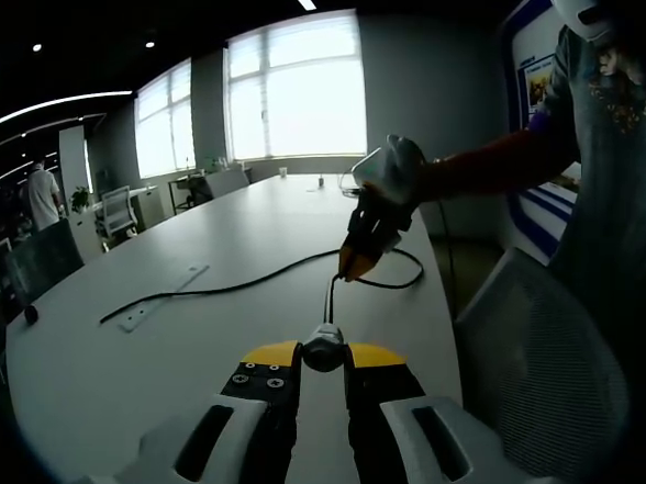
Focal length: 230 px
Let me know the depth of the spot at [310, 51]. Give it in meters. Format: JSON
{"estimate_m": 1.995}
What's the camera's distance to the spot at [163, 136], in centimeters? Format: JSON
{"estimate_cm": 315.0}
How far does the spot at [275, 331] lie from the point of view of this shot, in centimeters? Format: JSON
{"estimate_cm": 36.2}
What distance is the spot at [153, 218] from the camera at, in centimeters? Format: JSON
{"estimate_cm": 289.9}
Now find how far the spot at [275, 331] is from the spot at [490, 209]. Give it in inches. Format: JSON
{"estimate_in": 103.3}
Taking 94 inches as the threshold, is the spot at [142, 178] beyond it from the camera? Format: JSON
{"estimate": true}
